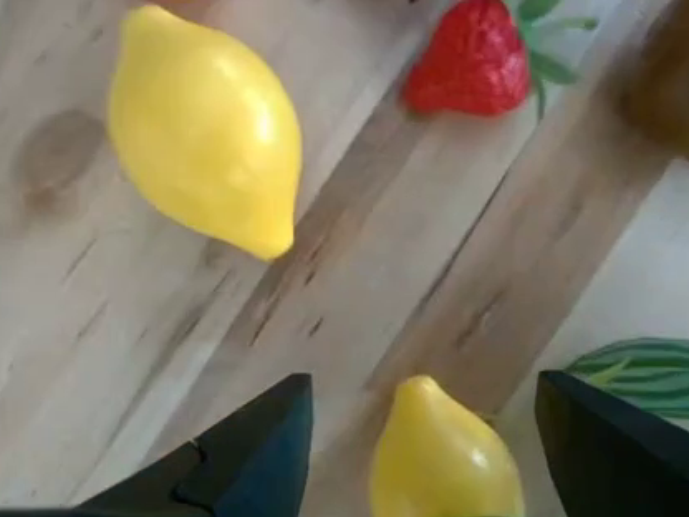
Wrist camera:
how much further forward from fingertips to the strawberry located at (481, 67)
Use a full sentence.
The fingertips would draw even with the strawberry located at (481, 67) after a forward move of 0.050 metres.
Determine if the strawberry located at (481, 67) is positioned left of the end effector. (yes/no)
no
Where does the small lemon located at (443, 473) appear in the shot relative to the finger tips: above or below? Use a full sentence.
The small lemon located at (443, 473) appears below the finger tips in the shot.
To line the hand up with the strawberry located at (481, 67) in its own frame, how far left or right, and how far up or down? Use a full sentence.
The in-plane displacement from the gripper axis to the strawberry located at (481, 67) amounts to 0.014 metres right and 0.063 metres up.
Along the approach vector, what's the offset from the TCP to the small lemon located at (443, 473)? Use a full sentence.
Along the tool axis, the small lemon located at (443, 473) sits beyond the tool tip by 0.018 metres.
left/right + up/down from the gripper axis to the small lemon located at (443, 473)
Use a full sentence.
To line the gripper up with the small lemon located at (443, 473) in its own frame, it should move 0.005 metres right and 0.036 metres down.
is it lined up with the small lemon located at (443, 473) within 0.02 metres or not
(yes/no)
no
